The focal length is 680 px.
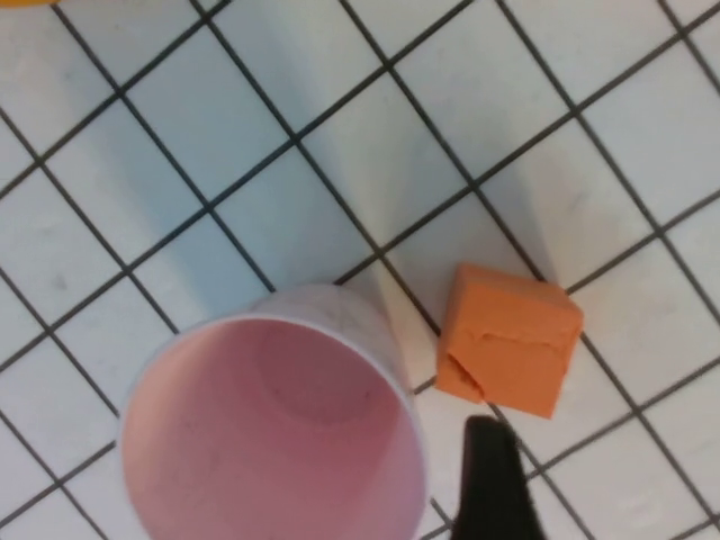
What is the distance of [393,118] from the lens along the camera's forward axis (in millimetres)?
238

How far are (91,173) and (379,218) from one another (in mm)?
109

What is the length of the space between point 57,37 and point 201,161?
6.6 cm

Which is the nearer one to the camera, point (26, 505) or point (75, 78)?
point (75, 78)

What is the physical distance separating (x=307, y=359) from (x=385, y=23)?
12.8 centimetres

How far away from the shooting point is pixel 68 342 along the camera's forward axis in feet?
0.92

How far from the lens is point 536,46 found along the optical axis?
0.736 ft

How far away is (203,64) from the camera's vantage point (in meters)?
0.24

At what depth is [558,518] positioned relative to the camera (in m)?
0.27

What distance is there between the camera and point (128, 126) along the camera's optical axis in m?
0.25

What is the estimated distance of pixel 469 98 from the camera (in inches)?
9.07

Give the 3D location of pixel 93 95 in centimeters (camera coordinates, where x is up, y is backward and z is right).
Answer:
(6.7, -25.1, -9.4)

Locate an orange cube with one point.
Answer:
(509,338)

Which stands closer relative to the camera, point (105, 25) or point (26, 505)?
point (105, 25)

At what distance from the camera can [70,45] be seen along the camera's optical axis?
0.814 feet

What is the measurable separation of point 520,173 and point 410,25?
0.210ft

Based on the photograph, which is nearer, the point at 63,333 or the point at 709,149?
the point at 709,149

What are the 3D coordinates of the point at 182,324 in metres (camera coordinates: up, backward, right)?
(-0.019, -0.274, -0.068)
